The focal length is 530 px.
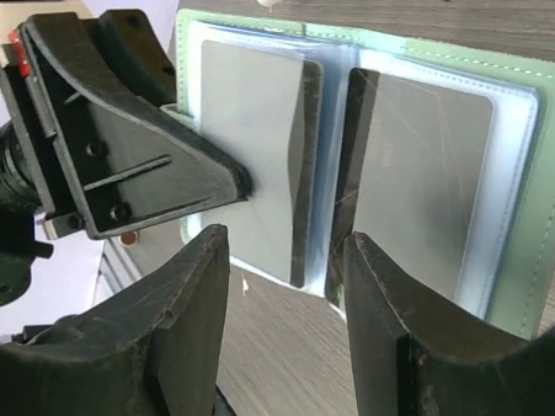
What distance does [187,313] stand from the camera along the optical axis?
0.089 meters

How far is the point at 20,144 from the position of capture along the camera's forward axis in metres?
0.240

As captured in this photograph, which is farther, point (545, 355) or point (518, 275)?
point (518, 275)

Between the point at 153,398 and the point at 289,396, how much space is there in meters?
0.346

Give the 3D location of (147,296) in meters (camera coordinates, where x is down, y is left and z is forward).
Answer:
(0.015, 0.023, 0.095)

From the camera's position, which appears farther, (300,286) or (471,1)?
(471,1)

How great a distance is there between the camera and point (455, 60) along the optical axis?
135mm

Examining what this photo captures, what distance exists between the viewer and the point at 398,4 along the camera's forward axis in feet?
1.079

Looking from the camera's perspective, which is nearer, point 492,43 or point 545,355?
point 545,355

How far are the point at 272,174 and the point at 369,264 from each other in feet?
0.270

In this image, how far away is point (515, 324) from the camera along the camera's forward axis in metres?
0.138

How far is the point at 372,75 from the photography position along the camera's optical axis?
15.5 cm

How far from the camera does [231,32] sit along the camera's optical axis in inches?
7.13

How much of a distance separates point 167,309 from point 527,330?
3.80 inches

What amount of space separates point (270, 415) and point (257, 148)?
286 mm

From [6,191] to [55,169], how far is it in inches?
2.97

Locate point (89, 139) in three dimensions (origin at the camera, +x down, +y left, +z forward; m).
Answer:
(-0.030, 0.082, 0.232)

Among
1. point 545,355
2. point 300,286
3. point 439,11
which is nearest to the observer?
point 545,355

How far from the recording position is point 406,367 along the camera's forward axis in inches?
2.55

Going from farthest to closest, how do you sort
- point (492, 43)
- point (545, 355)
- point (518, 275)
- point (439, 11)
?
point (439, 11)
point (492, 43)
point (518, 275)
point (545, 355)

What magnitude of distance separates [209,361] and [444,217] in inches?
2.90

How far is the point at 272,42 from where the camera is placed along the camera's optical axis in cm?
17.2

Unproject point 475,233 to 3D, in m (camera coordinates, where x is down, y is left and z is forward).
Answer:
(0.006, -0.052, 0.138)
